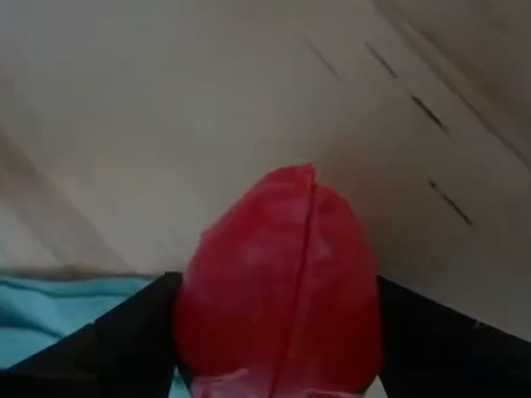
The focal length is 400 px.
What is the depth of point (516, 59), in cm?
7.8
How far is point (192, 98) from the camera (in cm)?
10.9
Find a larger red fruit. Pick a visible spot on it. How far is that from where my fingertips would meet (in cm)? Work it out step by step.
Where the fingertips would meet: pixel (273, 294), depth ≈ 11.0 cm
Larger red fruit: pixel (278, 324), depth ≈ 7.3 cm
Forward = object depth - fingertip depth = 7.3 - 11.0 = -3.7 cm
Right of the fingertips ≈ -0.2 cm
Down from the fingertips ≈ -0.1 cm
Distance = sqrt(forward^2 + right^2 + down^2) = sqrt((-3.7)^2 + (-0.2)^2 + (-0.1)^2) = 3.7 cm
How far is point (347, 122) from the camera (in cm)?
9.5
